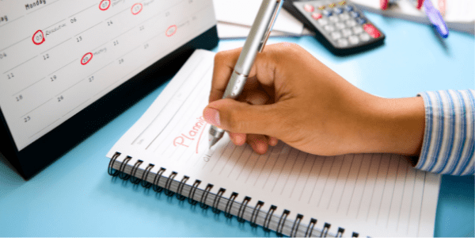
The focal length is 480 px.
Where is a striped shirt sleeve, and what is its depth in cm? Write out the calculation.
Location: (448, 132)
Edge pixels: (446, 174), (450, 90)
Size in pixels = √((450 − 446)² + (174 − 90)²) = 84 px
Real size ≈ 8.3 cm
Depth = focal length × real size / size in pixels = 480 × 8.3 / 84 = 47.4 cm
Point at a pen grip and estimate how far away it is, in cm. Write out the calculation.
Location: (234, 86)
Edge pixels: (228, 97), (241, 74)
Size in pixels = √((241 − 228)² + (97 − 74)²) = 26 px
Real size ≈ 2.8 cm
Depth = focal length × real size / size in pixels = 480 × 2.8 / 26 = 51.7 cm
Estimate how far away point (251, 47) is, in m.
0.477
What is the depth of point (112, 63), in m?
0.556
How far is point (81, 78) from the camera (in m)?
0.530
